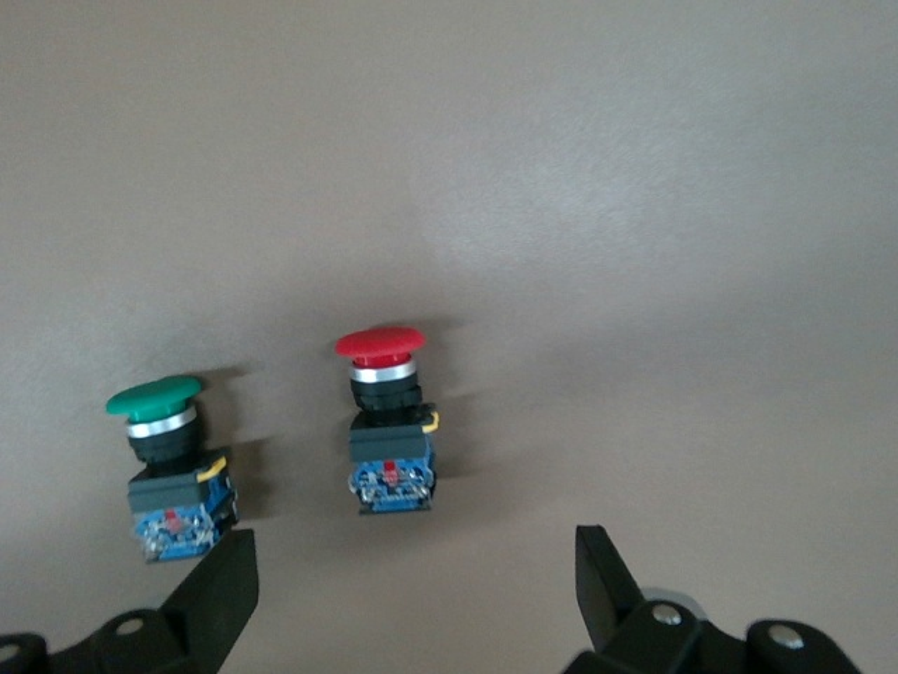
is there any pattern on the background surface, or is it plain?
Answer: plain, no obvious pattern
If I wanted my jaws lined up with the green-capped button at x=167, y=464, how far would I slide sideways?
Answer: 0.116 metres left.
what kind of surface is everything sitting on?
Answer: it's a plain, smooth greyish-beige surface with a slight sheen.
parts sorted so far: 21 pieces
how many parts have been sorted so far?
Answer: 21 pieces
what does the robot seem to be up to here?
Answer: probably getting ready to pick up a push button
